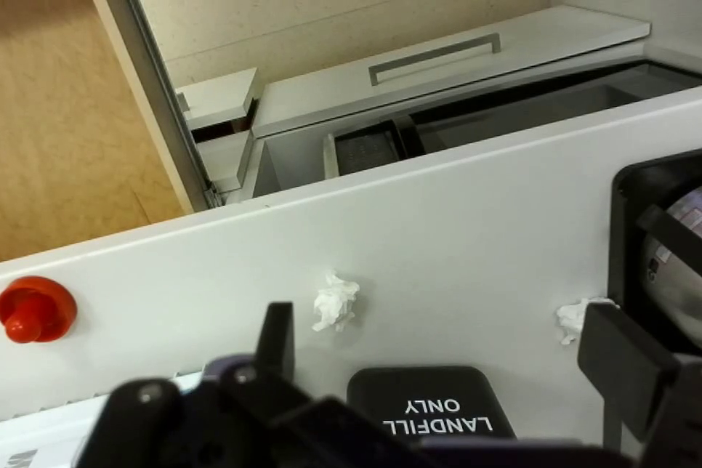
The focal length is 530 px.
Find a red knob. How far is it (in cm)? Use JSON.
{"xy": [35, 306], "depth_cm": 54.9}
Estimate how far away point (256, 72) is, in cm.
121.4
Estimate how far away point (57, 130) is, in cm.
65.1
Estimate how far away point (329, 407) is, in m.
0.097
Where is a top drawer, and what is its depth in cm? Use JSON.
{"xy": [562, 31], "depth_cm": 98.6}
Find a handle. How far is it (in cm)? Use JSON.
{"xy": [491, 38], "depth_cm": 98.3}
